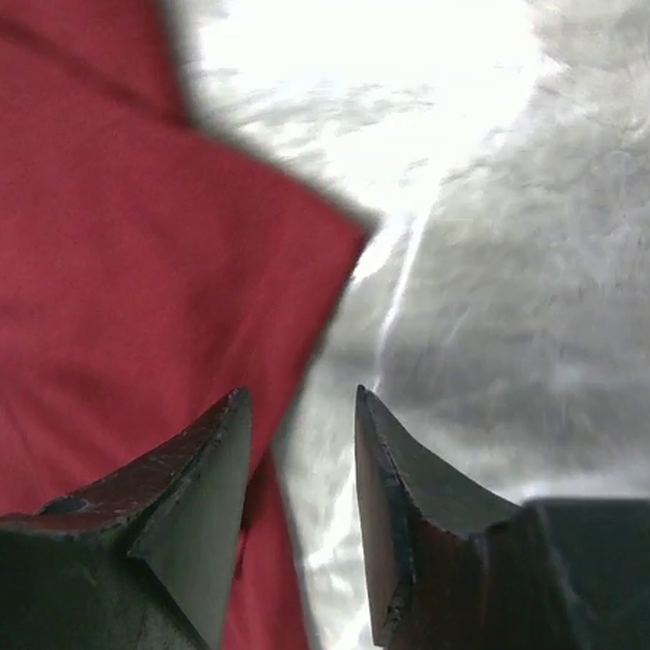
In the photo, the cloth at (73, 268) is found to the left of the gripper.
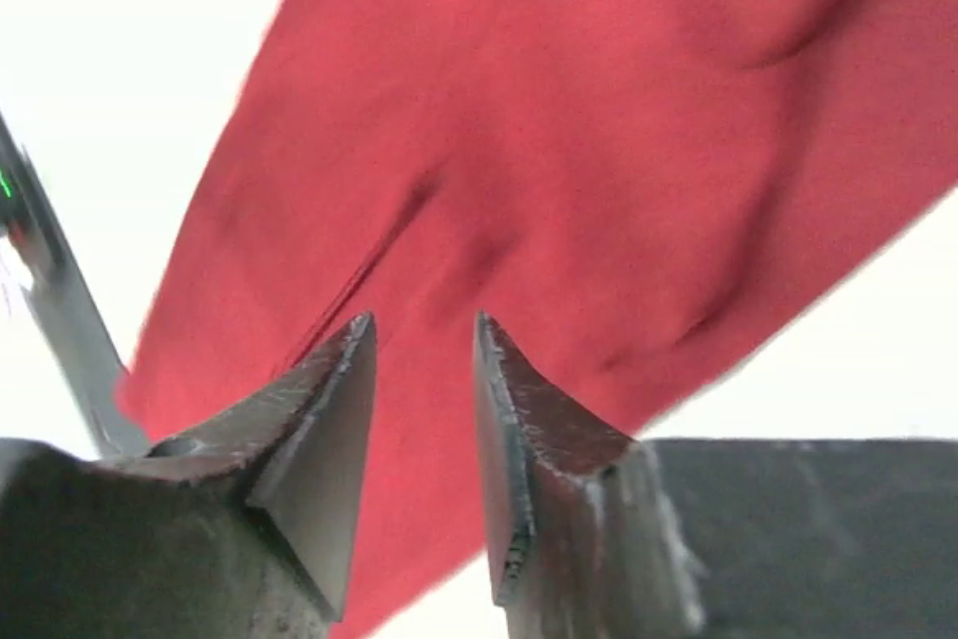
In the photo, the cloth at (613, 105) is found to the right of the gripper.
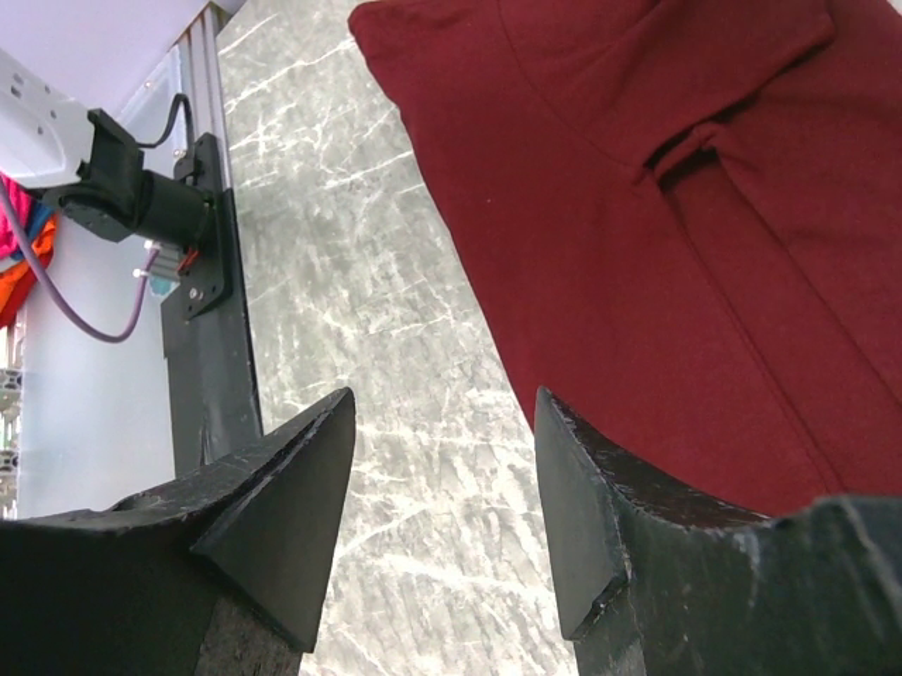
In the photo, the cloth at (663, 176) is found to the right of the gripper.
